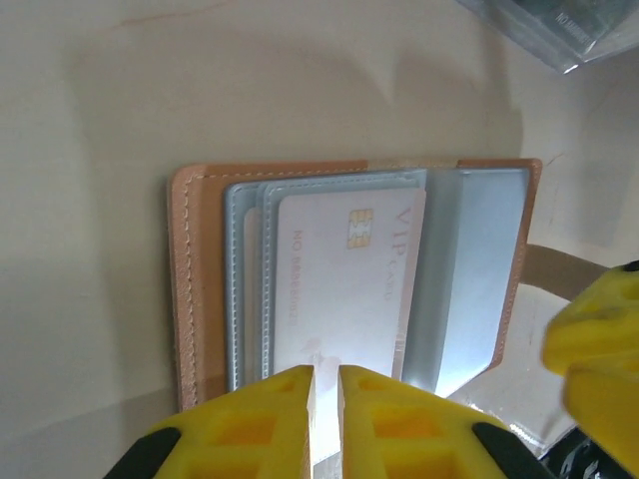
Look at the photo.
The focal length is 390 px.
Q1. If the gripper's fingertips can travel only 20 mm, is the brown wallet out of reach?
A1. yep

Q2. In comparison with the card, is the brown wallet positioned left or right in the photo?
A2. left

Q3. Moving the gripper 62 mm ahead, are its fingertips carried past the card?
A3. yep

